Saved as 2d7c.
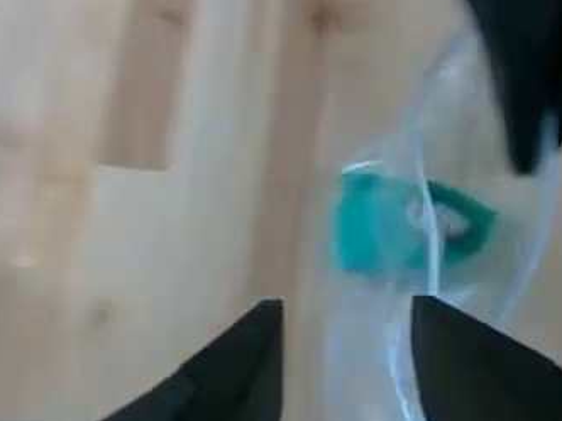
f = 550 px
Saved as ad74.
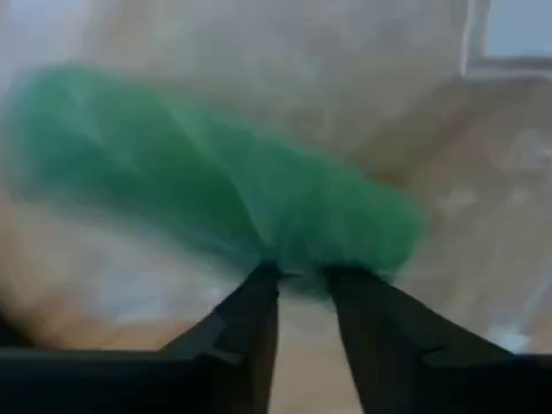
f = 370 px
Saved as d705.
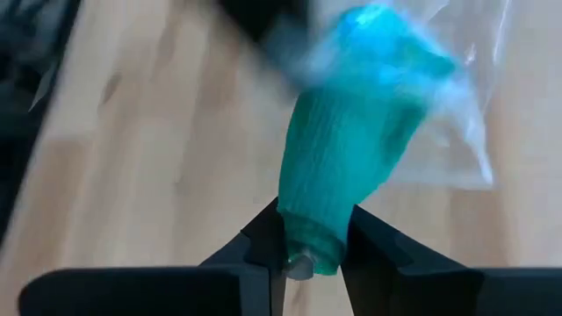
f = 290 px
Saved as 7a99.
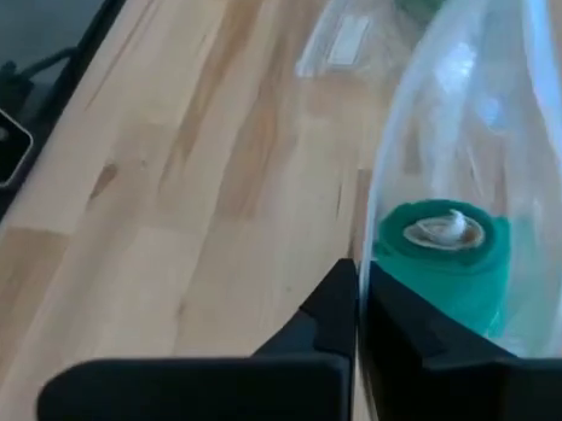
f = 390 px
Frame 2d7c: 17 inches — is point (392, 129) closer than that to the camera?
yep
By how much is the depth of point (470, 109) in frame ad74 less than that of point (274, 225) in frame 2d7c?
8.5 inches
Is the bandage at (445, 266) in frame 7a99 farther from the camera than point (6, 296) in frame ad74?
nope
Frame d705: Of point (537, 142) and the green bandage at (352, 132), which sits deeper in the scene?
point (537, 142)
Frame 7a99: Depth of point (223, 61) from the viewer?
about 12.6 inches
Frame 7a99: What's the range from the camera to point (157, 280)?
about 9.6 inches
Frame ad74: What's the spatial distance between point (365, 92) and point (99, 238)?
about 5.2 inches
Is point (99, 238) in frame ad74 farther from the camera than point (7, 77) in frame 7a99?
nope
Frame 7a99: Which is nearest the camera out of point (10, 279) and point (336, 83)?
point (10, 279)
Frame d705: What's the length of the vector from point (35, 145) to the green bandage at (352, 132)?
about 11.1 inches
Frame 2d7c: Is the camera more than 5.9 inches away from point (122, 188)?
yep
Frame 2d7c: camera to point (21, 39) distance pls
about 14.1 inches
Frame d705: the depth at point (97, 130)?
about 9.1 inches
